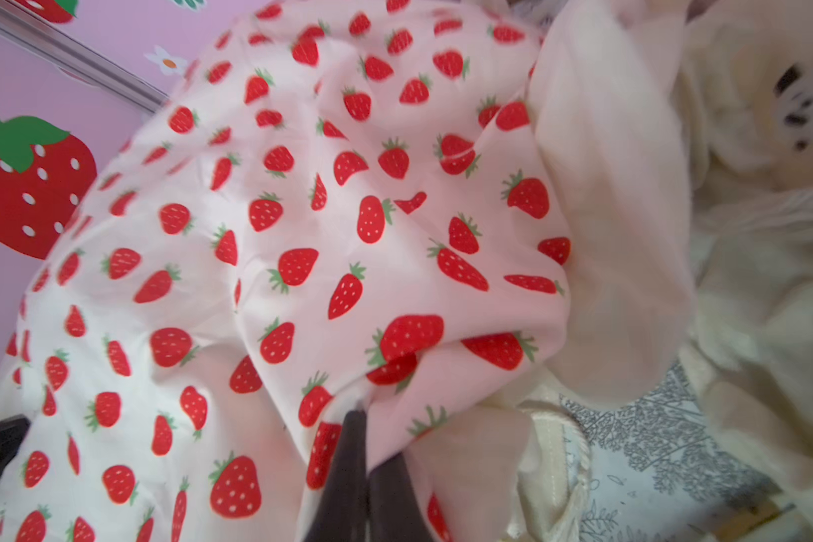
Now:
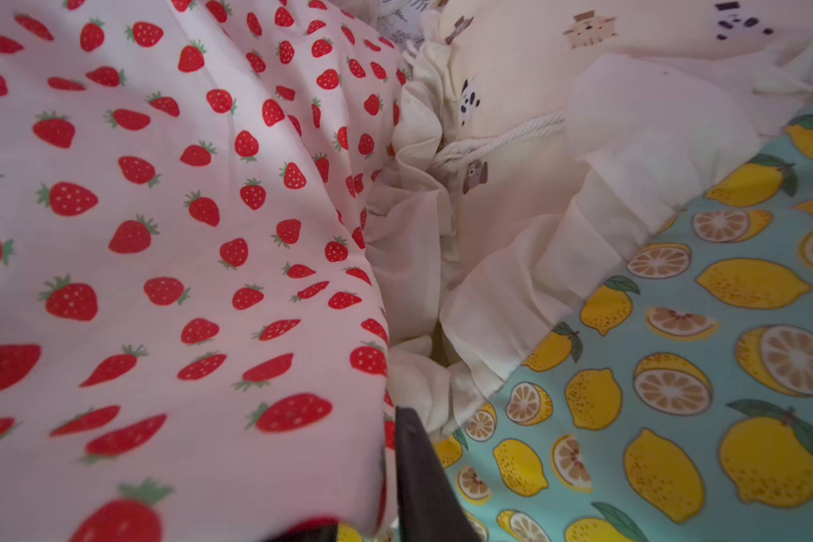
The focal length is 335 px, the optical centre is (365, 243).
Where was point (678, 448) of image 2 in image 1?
out of view
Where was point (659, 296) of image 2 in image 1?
out of view
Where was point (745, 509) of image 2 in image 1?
out of view
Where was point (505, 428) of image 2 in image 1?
out of view
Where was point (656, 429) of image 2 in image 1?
out of view
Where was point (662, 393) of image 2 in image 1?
out of view
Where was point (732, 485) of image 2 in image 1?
out of view
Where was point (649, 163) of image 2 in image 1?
out of view
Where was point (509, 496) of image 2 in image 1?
out of view
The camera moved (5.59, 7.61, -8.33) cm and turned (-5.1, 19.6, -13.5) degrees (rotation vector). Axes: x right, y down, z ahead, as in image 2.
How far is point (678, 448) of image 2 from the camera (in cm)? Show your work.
Match in image 1: out of view, so can't triangulate
Depth by eye ≈ 11.3 cm
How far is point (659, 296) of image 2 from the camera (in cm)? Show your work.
Match in image 1: out of view, so can't triangulate
Depth by eye ≈ 13.5 cm
